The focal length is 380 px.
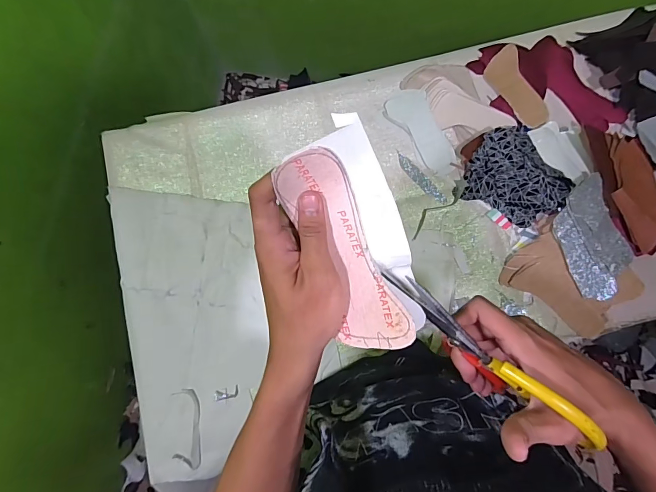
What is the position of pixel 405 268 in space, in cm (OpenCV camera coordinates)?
(6.2, 1.7, 29.6)

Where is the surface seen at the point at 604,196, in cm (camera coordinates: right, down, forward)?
(49.0, -8.8, 62.6)

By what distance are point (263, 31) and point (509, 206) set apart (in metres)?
1.105

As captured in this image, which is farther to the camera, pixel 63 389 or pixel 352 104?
pixel 63 389

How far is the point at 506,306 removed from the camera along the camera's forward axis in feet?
2.195

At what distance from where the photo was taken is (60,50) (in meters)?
0.814

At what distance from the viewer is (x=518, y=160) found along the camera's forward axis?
63.8cm

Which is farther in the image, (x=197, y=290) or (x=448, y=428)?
(x=197, y=290)

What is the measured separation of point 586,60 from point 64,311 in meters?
1.304

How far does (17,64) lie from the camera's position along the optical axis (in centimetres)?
73.7

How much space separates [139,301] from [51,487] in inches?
27.64

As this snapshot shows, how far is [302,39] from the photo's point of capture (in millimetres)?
1327

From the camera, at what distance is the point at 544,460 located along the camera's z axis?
27.5 centimetres

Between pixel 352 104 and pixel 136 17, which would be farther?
pixel 136 17

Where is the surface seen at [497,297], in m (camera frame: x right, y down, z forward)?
(0.312, 0.093, 0.672)

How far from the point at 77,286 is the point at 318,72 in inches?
43.23

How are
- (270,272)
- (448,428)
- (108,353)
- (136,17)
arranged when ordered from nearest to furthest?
(270,272)
(448,428)
(136,17)
(108,353)

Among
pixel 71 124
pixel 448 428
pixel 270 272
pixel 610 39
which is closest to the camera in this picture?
pixel 270 272

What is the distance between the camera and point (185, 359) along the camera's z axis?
69.1cm

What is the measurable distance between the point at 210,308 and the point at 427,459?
1.688 ft

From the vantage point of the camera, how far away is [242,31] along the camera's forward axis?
1.356 metres

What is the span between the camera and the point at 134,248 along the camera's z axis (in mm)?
723

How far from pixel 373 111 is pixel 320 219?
0.534 m
